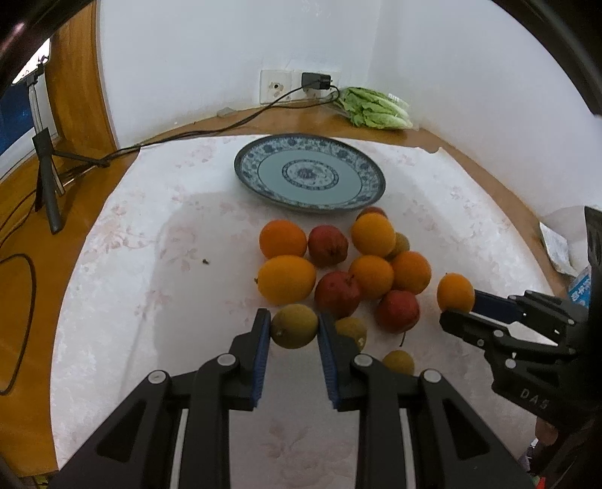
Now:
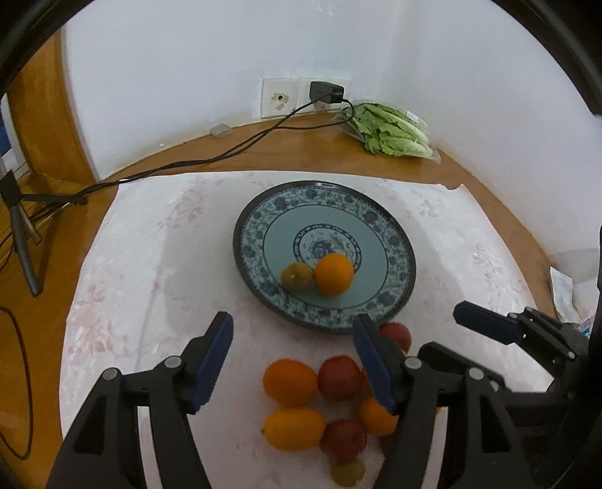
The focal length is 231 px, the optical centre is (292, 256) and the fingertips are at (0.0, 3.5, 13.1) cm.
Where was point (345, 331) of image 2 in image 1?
[330, 212]
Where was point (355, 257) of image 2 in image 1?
[333, 176]
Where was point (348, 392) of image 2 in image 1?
[337, 257]
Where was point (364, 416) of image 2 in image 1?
[358, 269]
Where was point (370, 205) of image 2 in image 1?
[342, 146]
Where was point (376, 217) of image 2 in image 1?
[347, 154]
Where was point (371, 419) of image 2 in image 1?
[367, 272]
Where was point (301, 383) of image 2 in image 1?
[292, 238]
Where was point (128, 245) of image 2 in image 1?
[150, 178]
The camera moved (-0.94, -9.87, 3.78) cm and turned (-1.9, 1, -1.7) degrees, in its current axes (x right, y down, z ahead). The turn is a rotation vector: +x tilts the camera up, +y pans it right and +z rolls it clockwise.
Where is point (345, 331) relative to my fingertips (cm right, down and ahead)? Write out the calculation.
In image 1: (330, 212)
Lens distortion: small
Without the rotation = (330, 212) rotated by (1.9, -1, 1.7) degrees = (328, 205)
Shift in y = 205 - 331 = -126 px
Pixels from centre = 205 - 256 = -51 px
Depth = (focal length * move down - pixels from centre * move ahead) / shift = (231 * (-9.87) - (-51) * 3.78) / (-126) = (-2279.97 - (-192.78)) / (-126) = -2087.19 / (-126) = 16.6 cm
Right of the camera ≈ 4.0 cm
Down from the camera ≈ 5.7 cm
From the fingertips = (right, down, depth) - fingertips = (4.0, 5.7, 16.6) - (0.0, 3.5, 13.1) = (4.0, 2.2, 3.5) cm
If I closed now, would that point be between the fingertips? no
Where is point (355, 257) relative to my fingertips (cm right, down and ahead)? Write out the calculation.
In image 1: (333, 176)
Lens distortion: small
Without the rotation = (333, 176) rotated by (1.9, -1, 1.7) degrees = (332, 169)
Shift in y = 169 - 257 = -88 px
Pixels from centre = 169 - 256 = -87 px
Depth = (focal length * move down - pixels from centre * move ahead) / shift = (231 * (-9.87) - (-87) * 3.78) / (-88) = (-2279.97 - (-328.86)) / (-88) = -1951.11 / (-88) = 22.2 cm
Right of the camera = (x - centre x) * depth / focal length = (355 - 292) * 22.2 / 231 = 6.1 cm
Down from the camera = (y - centre y) * depth / focal length = (257 - 256) * 22.2 / 231 = 0.1 cm
From the fingertips = (right, down, depth) - fingertips = (6.1, 0.1, 22.2) - (0.0, 3.5, 13.1) = (6.1, -3.4, 9.1) cm
If I closed now, would that point be between the fingertips? no
